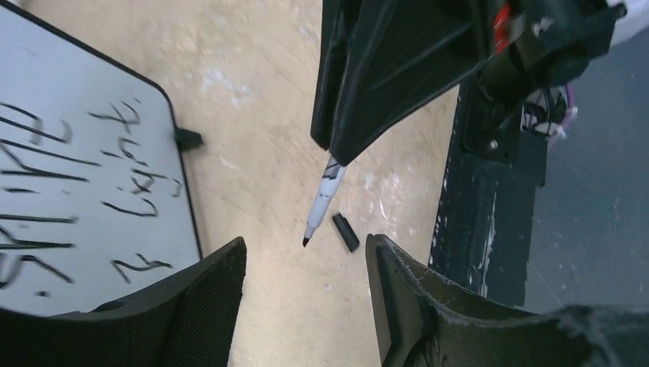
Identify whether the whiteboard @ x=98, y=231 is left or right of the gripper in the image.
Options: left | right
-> left
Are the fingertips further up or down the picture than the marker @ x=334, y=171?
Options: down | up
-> down
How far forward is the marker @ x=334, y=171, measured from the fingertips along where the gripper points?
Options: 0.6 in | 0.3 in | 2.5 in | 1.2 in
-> 1.2 in
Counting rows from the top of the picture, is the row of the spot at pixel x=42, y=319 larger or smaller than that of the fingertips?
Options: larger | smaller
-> larger
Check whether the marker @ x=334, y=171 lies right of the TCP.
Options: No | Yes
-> Yes
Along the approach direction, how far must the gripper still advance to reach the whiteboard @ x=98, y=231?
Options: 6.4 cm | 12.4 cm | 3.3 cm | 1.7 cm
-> 3.3 cm
